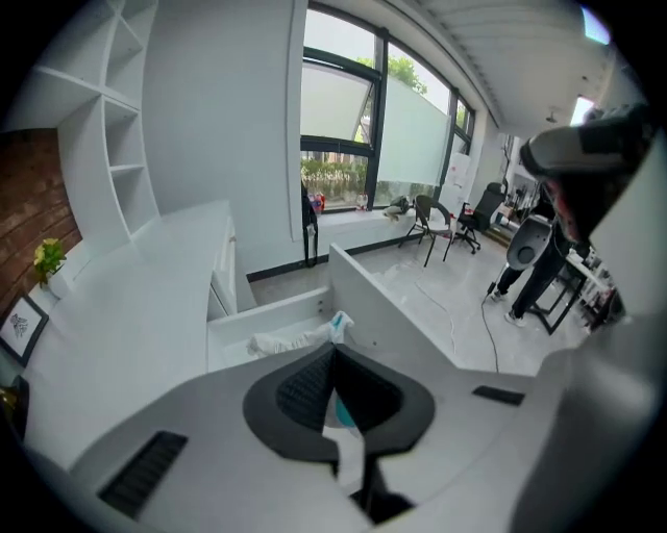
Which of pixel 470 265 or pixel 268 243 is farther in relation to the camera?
pixel 470 265

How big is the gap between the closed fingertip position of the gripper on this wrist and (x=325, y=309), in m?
0.302

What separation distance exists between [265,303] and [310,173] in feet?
4.220

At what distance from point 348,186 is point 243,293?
5.102ft

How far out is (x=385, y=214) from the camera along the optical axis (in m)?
1.860

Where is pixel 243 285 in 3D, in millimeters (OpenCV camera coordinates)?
(-579, 125, 940)

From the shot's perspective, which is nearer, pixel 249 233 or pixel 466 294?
pixel 249 233

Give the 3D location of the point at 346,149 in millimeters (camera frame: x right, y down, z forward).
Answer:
(142, -1196, 1381)

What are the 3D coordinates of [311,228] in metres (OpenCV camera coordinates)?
(-0.187, -0.334, 1.346)

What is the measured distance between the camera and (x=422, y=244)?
223.2 cm

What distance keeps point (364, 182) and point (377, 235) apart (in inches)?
26.75

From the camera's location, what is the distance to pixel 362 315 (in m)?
0.288

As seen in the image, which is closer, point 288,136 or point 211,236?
point 211,236

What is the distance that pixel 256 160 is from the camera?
85.5cm

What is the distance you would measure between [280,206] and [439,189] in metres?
2.932

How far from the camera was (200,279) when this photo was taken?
20.9cm

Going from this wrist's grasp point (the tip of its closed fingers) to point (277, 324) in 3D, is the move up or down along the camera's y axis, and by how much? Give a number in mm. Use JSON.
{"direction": "down", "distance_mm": 83}

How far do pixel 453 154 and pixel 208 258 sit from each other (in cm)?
291.2

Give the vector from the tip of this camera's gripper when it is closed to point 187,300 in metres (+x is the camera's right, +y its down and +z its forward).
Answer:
(-0.211, -0.006, 0.061)

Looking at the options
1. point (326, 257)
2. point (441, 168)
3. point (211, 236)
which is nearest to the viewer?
point (211, 236)

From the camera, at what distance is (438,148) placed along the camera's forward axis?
76.97 inches

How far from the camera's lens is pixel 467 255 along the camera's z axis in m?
2.103

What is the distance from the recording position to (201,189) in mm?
763

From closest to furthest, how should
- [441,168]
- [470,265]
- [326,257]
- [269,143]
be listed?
[269,143]
[326,257]
[470,265]
[441,168]

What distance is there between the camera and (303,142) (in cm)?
116.4

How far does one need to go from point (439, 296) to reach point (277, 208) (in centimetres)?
168.7

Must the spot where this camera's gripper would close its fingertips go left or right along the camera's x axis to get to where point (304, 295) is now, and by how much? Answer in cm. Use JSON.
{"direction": "left", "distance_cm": 7.2}
